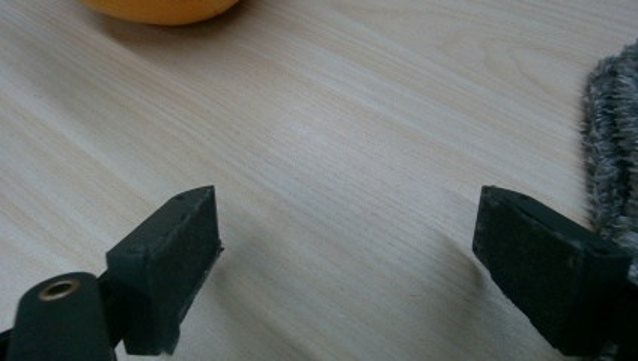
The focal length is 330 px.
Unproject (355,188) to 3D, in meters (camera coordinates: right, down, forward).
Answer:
(0.013, 0.003, 0.118)

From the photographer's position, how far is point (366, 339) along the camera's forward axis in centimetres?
9.3

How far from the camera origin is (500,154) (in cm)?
12.4

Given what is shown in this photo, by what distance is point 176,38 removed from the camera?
162 mm

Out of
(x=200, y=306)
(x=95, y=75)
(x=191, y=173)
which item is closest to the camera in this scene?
(x=200, y=306)

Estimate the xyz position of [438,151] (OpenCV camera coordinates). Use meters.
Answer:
(0.046, -0.011, 0.126)

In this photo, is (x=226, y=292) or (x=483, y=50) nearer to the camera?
(x=226, y=292)

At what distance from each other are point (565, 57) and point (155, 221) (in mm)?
182

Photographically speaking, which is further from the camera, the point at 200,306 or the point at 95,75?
the point at 95,75

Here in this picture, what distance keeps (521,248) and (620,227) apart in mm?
53

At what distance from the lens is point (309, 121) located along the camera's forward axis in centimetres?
13.4

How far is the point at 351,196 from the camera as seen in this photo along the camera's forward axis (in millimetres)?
116

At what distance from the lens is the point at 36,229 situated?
0.112 meters

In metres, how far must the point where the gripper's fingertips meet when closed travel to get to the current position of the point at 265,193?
0.028

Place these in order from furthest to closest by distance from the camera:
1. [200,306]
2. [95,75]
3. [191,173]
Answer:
[95,75] → [191,173] → [200,306]

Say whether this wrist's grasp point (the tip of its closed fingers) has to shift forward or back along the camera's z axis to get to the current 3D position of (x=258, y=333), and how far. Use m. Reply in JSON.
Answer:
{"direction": "back", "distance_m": 0.018}

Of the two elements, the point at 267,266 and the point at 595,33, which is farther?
the point at 595,33

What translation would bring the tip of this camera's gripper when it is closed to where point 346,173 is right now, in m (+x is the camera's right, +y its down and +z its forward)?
(0.002, -0.009, 0.009)

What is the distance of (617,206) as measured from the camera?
105mm

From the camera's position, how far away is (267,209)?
11.4cm

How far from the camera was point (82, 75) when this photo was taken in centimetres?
14.9

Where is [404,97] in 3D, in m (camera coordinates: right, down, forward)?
(0.037, -0.036, 0.140)

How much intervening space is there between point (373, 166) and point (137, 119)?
99 mm

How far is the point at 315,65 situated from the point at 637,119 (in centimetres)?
12.2

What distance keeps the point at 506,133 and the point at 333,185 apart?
0.240 feet

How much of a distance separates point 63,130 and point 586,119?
0.214 meters

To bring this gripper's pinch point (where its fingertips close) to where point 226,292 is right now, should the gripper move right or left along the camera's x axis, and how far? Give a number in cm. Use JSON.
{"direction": "left", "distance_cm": 3.7}
